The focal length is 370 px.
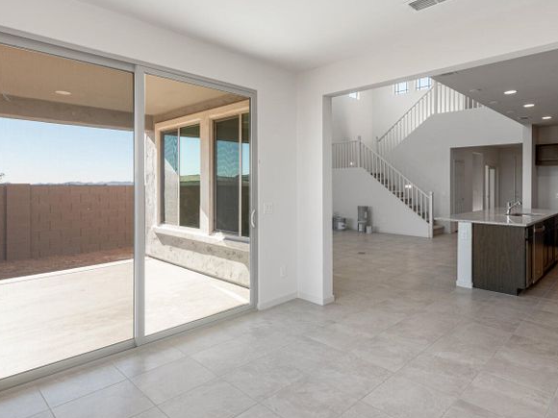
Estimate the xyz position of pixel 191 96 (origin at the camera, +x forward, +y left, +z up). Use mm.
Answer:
(3907, 895, 1195)

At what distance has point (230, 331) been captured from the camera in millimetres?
3845

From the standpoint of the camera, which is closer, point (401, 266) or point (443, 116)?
point (401, 266)

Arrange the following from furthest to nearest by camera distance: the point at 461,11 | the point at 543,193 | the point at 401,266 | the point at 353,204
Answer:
the point at 353,204
the point at 543,193
the point at 401,266
the point at 461,11

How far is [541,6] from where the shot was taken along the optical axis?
2656 millimetres

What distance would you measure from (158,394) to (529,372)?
277 centimetres

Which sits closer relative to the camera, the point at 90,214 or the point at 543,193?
the point at 90,214

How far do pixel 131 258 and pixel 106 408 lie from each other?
1239mm

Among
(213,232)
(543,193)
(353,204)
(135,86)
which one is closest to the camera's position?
(135,86)

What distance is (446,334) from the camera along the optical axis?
3579mm

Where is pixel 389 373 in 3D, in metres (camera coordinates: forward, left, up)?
(2.90, -0.86, -1.25)

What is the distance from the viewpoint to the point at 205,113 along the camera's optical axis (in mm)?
4088

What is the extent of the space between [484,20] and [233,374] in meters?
3.61

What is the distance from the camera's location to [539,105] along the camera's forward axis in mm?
5927

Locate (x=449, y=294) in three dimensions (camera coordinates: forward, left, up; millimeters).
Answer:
(4839, -2278, -1119)

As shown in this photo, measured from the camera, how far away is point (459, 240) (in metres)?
5.23

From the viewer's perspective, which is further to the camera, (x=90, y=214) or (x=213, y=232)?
(x=213, y=232)

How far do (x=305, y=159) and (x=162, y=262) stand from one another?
2.09 m

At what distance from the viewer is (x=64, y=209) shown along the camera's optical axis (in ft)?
10.3

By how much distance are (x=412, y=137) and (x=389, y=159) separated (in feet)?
3.60

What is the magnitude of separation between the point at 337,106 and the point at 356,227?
185 inches

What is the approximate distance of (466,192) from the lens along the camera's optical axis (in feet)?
35.3

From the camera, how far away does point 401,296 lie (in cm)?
478
